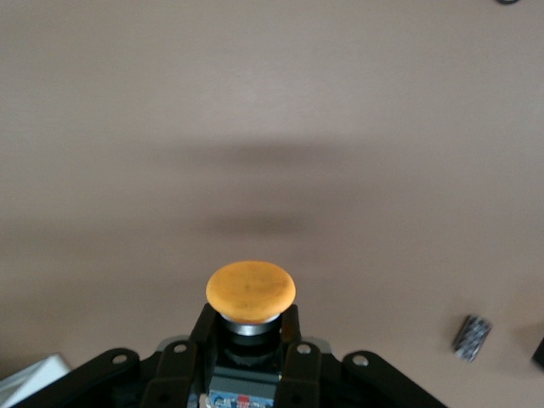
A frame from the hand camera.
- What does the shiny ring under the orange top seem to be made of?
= Metal
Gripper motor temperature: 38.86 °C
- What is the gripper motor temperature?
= 38.86 °C
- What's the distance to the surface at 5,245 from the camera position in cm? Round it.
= 46
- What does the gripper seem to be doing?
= Holding an orange-topped object
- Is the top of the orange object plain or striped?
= Plain
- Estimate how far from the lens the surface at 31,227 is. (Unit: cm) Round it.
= 46
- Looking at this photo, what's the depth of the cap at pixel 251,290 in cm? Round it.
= 14
